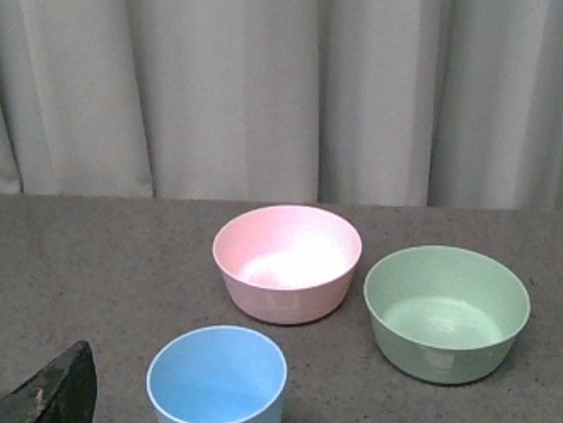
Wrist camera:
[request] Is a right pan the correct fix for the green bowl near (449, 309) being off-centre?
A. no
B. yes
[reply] B
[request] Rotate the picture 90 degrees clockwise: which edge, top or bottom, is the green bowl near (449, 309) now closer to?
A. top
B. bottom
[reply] B
